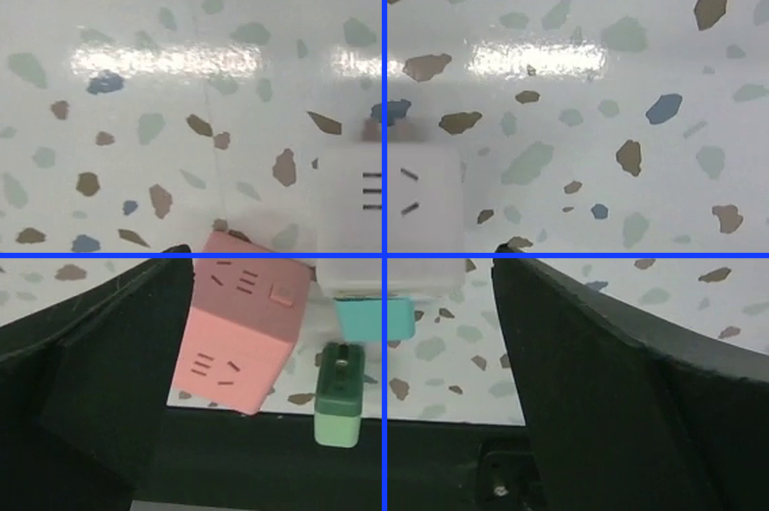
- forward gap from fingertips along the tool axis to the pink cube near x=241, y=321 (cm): 3
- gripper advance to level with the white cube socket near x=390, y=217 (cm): 5
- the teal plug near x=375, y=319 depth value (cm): 28
